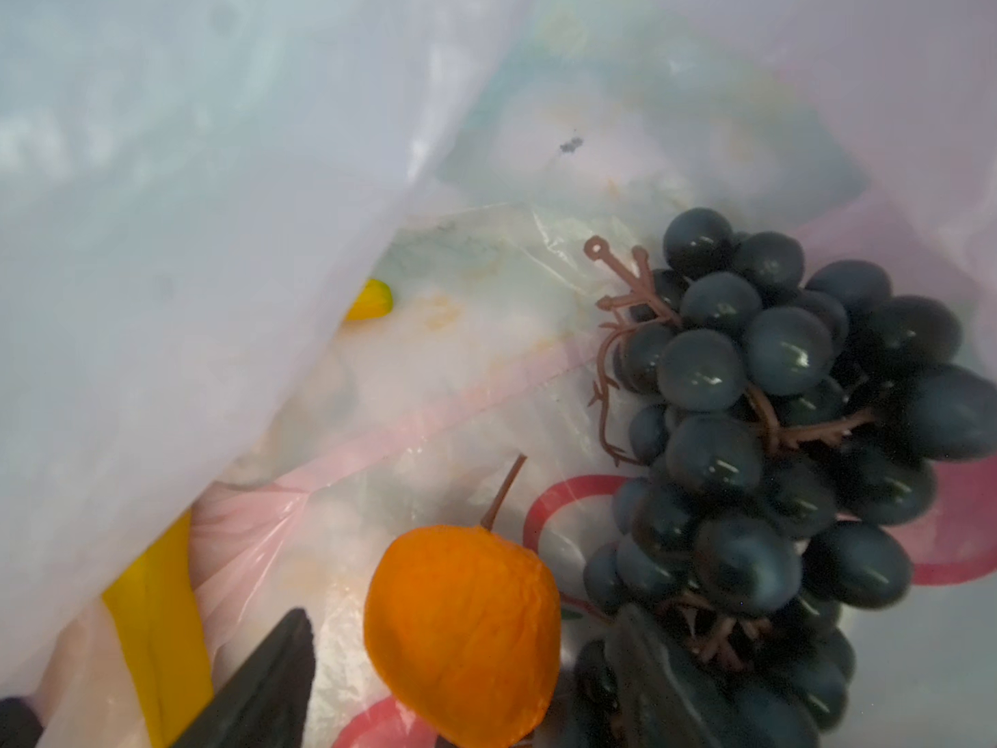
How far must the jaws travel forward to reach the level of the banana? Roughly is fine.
2 cm
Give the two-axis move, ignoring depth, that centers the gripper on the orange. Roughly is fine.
right 0 cm, down 1 cm
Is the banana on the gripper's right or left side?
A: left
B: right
A
